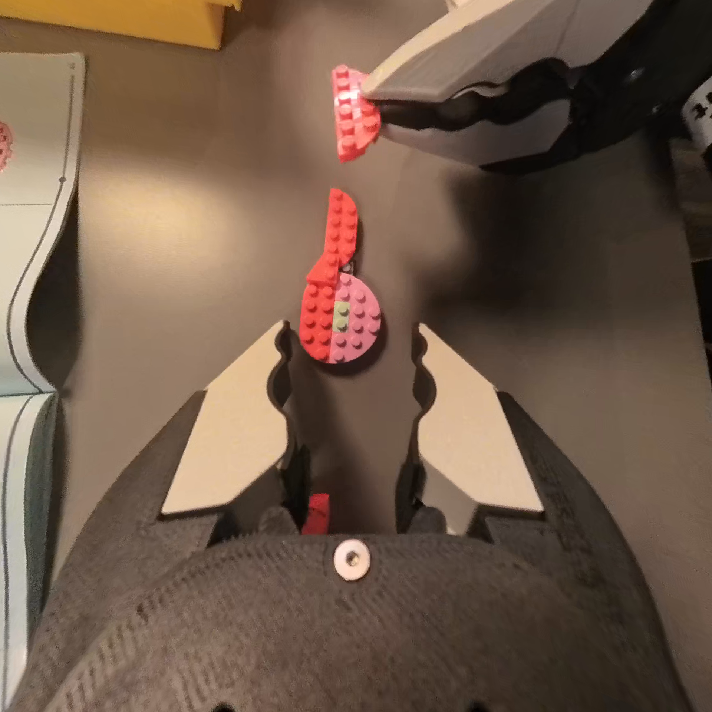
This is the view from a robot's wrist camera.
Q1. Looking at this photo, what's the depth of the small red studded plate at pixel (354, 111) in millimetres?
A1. About 109 millimeters from the camera.

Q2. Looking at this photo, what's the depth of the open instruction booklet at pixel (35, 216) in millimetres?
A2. About 144 millimeters from the camera.

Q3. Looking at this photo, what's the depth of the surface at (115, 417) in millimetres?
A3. About 136 millimeters from the camera.

